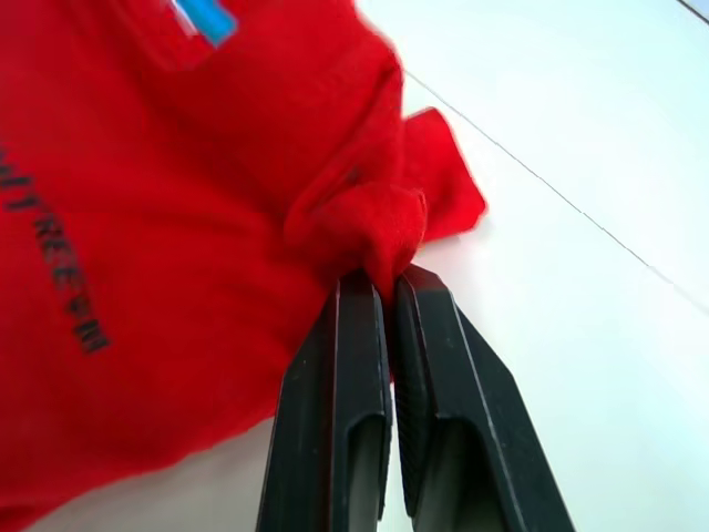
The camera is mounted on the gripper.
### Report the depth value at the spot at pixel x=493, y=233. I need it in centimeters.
The image puts the spot at pixel x=493, y=233 at a depth of 17.2 centimeters.

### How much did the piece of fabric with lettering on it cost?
Can't tell from the photo.

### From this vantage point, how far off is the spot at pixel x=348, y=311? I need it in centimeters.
The estimated depth of the spot at pixel x=348, y=311 from the camera is 7.1 centimeters.

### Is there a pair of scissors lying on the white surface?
No, there are no scissors on the white surface.

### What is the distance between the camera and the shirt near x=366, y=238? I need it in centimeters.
The z-distance from the camera to the shirt near x=366, y=238 is 8.1 centimeters.

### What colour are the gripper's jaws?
The gripper's jaws are black.

